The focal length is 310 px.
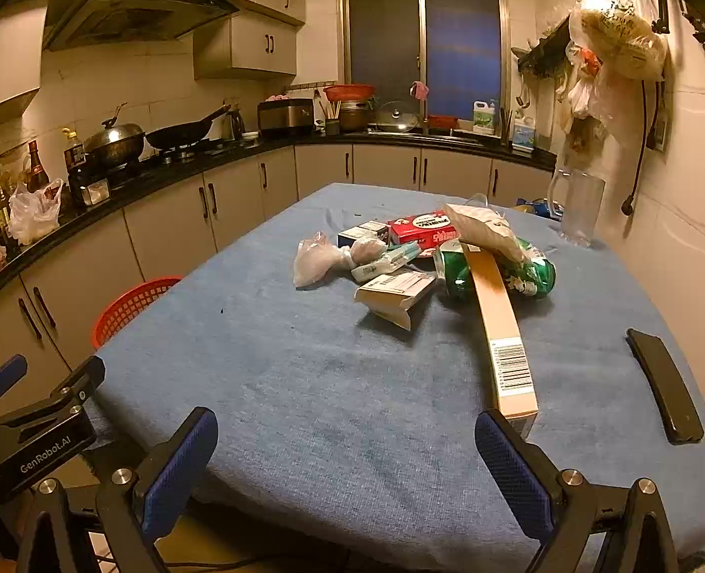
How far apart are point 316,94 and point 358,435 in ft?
7.69

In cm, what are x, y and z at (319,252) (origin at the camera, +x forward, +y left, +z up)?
(33.4, 3.6, 3.7)

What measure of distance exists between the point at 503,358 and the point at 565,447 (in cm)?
9.2

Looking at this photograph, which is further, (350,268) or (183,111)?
(183,111)

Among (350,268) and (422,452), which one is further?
(350,268)

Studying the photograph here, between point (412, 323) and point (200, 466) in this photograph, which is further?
point (412, 323)

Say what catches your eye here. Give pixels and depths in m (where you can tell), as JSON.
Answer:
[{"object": "long tan box", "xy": [501, 335], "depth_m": 0.187}, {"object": "crushed green can", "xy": [458, 274], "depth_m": 0.296}, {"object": "clear plastic bag", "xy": [320, 262]}, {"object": "clear pitcher", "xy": [580, 209]}, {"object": "black phone", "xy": [665, 385]}, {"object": "white packet", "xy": [484, 229], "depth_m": 0.233}]

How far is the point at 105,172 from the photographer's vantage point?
84.3cm

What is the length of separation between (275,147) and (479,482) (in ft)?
5.45

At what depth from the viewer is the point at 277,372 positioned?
0.23 metres

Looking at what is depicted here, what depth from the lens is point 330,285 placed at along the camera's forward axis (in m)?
0.35

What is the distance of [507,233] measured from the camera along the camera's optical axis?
22.8 cm

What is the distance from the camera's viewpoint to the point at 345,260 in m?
0.34

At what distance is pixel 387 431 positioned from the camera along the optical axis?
0.19 metres

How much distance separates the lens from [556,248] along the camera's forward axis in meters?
0.48

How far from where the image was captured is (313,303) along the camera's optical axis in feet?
1.05

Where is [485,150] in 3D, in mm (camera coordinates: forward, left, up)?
(1376, -678, 713)

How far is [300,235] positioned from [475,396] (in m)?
0.36
